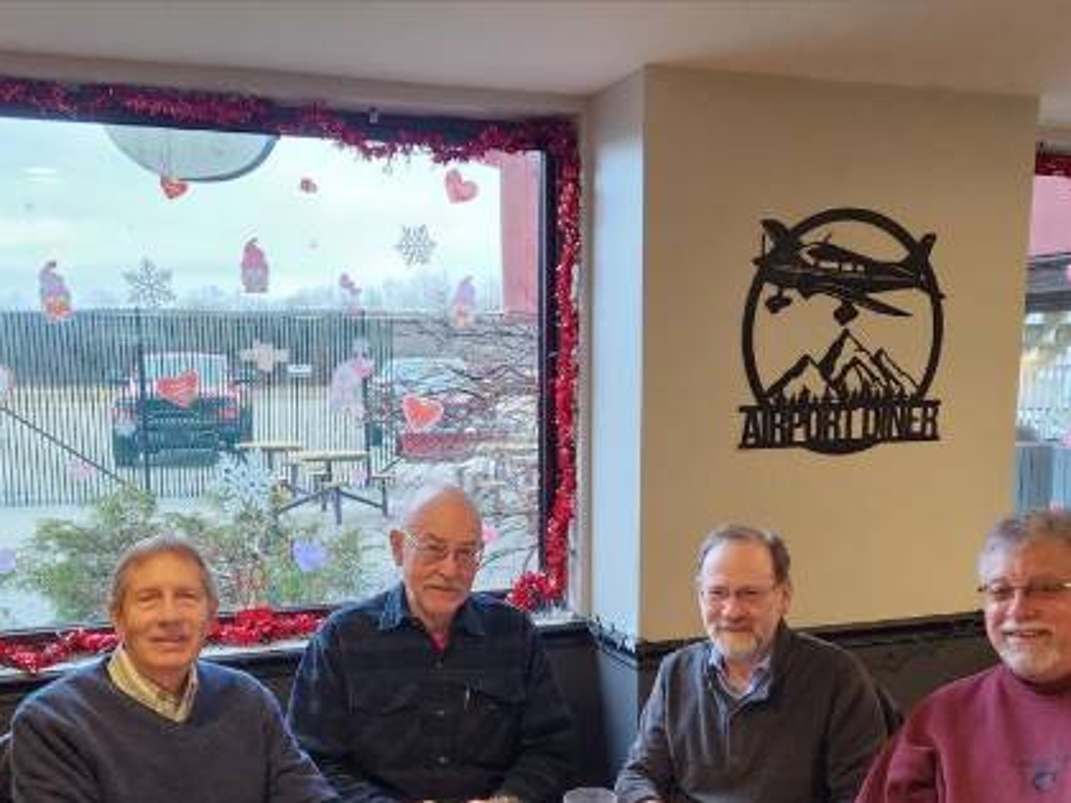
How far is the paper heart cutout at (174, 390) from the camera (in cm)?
287.2
